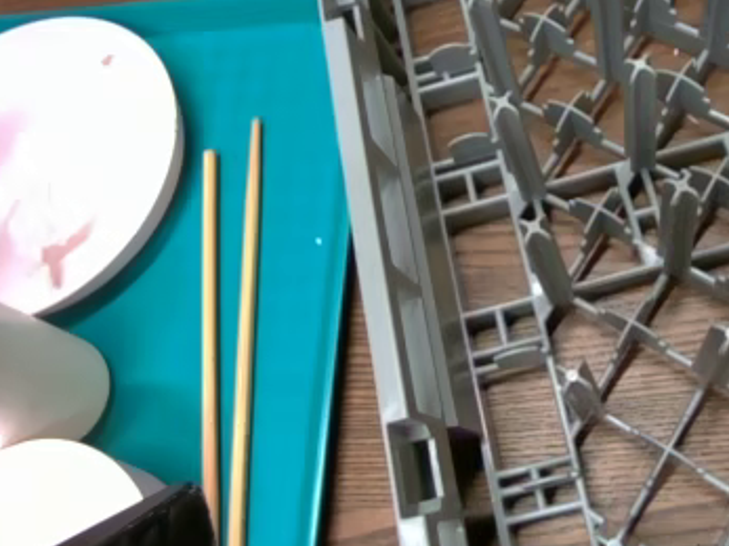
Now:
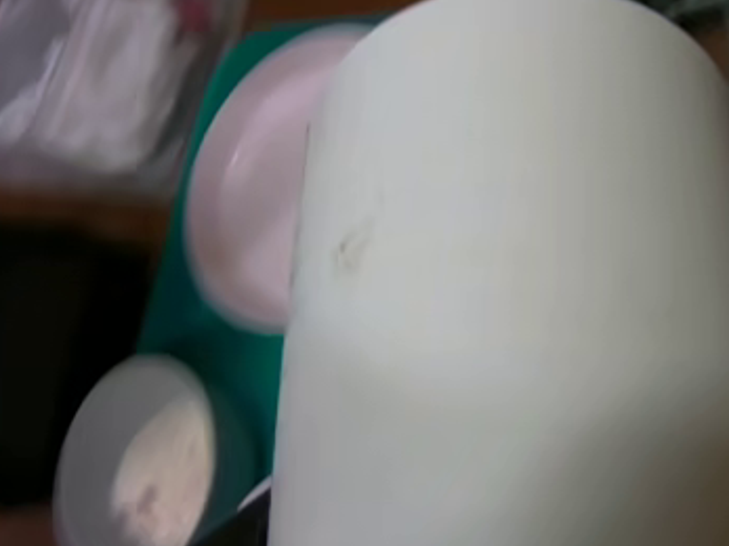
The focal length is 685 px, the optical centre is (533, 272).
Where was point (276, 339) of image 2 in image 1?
out of view
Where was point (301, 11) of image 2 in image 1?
[15, 8]
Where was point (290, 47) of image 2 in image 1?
out of view
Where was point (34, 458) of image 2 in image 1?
out of view
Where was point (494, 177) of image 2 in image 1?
out of view
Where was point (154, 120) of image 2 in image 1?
out of view
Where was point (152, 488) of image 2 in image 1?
out of view
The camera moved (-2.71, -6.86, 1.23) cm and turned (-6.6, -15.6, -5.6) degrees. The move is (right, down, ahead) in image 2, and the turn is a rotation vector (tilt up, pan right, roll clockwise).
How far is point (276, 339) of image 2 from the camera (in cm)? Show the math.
Same point in image 1: out of view, so can't triangulate
Depth: about 41.3 cm
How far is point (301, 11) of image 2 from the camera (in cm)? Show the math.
Same point in image 1: (15, 8)
Lens distortion: too large to triangulate
Depth: about 47.4 cm
